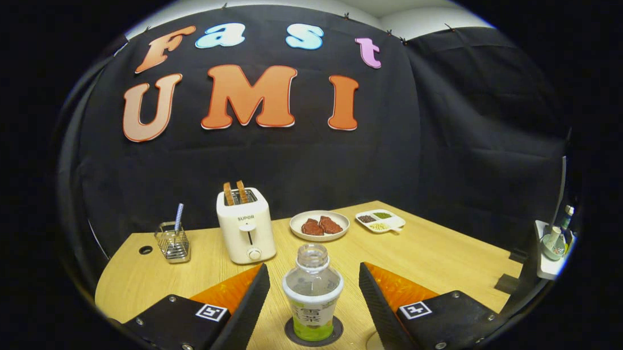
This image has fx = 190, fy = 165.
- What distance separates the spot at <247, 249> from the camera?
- 32.9 cm.
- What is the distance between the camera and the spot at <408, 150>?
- 99.8 cm.
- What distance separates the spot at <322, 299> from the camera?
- 10.7 cm.
